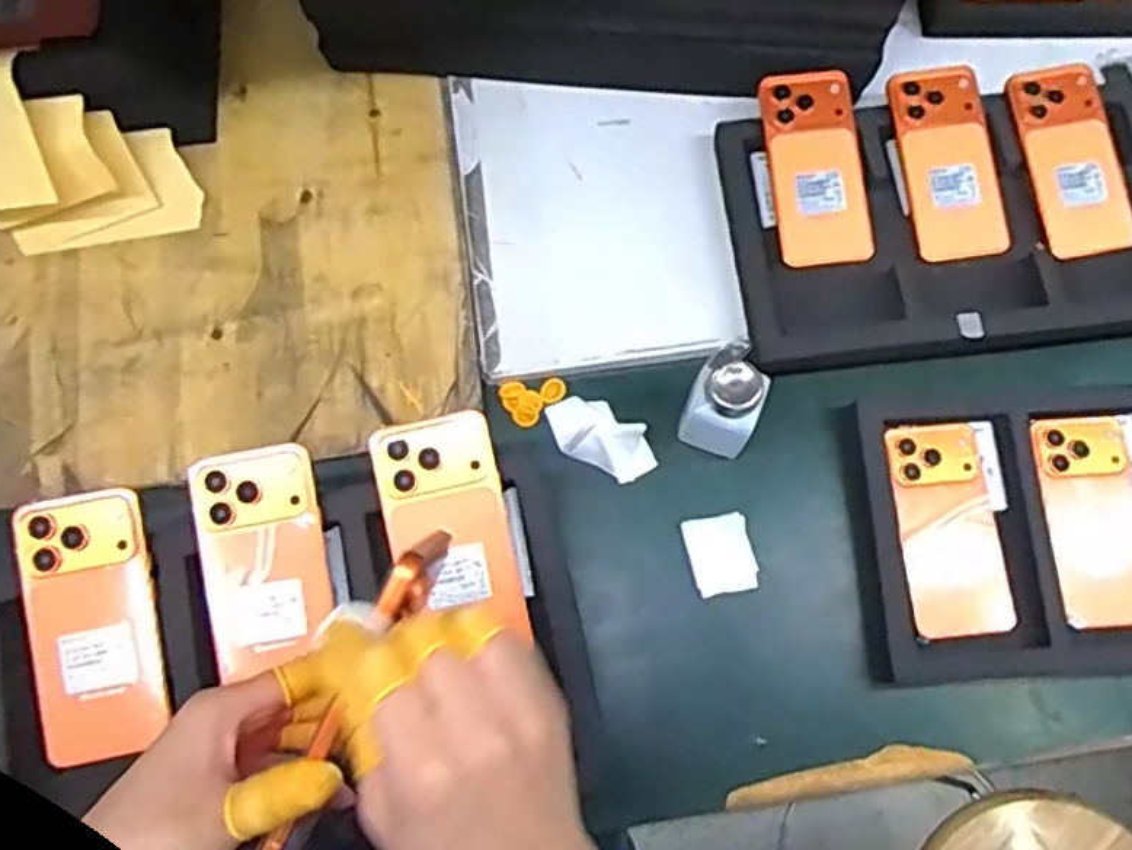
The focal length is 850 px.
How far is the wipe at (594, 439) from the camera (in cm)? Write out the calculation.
Endpoints: (546, 407), (656, 466)
Physical size ≈ 10.3 cm
Apparent size = √((656 − 546)² + (466 − 407)²) = 125 px
Depth = focal length × physical size / apparent size = 850 × 10.3 / 125 = 70.0 cm
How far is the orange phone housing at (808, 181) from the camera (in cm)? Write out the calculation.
Endpoints: (801, 73), (829, 266)
Physical size ≈ 16.6 cm
Apparent size = √((829 − 801)² + (266 − 73)²) = 195 px
Depth = focal length × physical size / apparent size = 850 × 16.6 / 195 = 72.4 cm
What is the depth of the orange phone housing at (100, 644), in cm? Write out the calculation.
Endpoints: (73, 495), (113, 759)
Physical size ≈ 16.8 cm
Apparent size = √((113 − 73)² + (759 − 495)²) = 267 px
Depth = focal length × physical size / apparent size = 850 × 16.8 / 267 = 53.5 cm
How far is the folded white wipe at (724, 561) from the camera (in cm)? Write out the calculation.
Endpoints: (710, 516), (731, 594)
Physical size ≈ 6.4 cm
Apparent size = √((731 − 710)² + (594 − 516)²) = 81 px
Depth = focal length × physical size / apparent size = 850 × 6.4 / 81 = 67.2 cm
